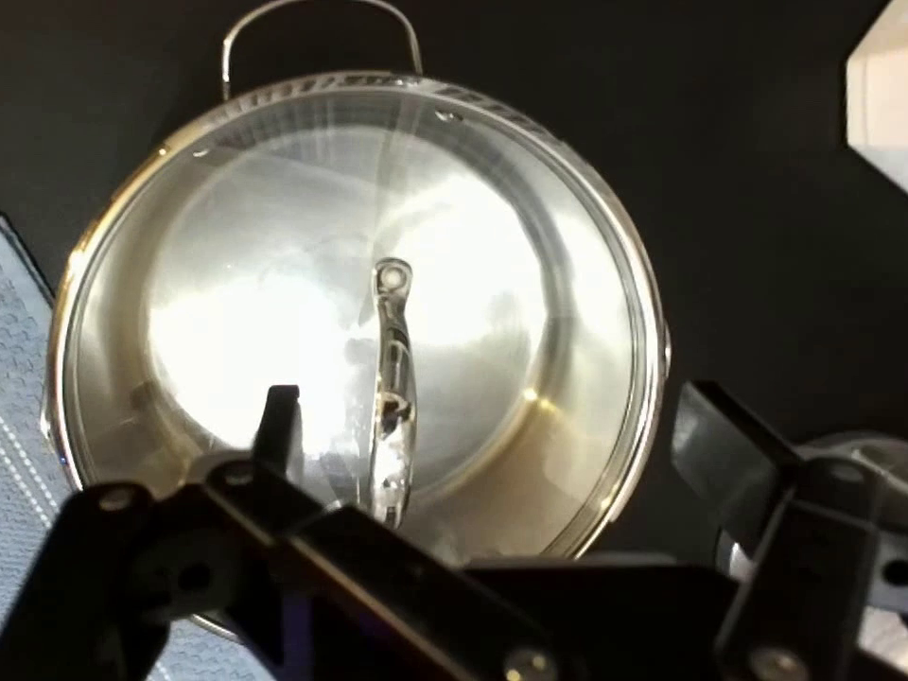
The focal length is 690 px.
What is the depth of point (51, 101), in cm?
35.6
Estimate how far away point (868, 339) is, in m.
0.44
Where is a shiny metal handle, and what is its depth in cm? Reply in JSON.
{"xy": [394, 410], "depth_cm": 23.8}
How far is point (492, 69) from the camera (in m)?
0.38
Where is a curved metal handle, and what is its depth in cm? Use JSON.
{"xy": [227, 48], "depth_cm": 35.7}
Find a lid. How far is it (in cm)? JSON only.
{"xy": [348, 171], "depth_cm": 38.2}
